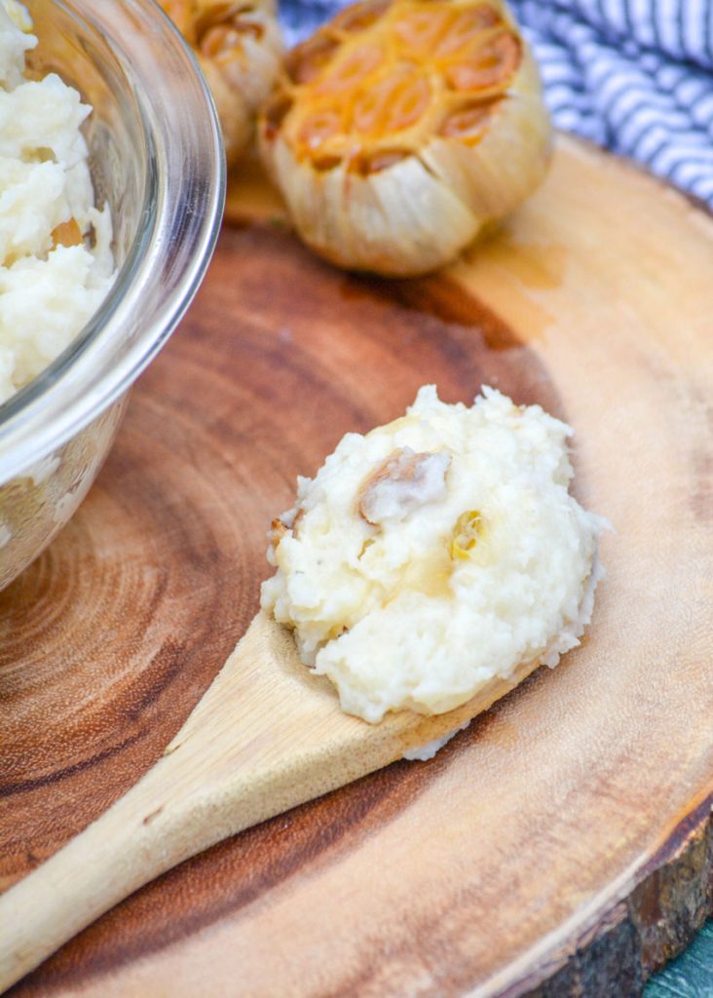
To pick up the mashed potato on spoon @ x=435, y=556, how wide is it across in cm? Answer: 6.0 cm.
At what distance from the camera does the mashed potato on spoon @ x=435, y=556 appear in cm? Answer: 30.5 cm.
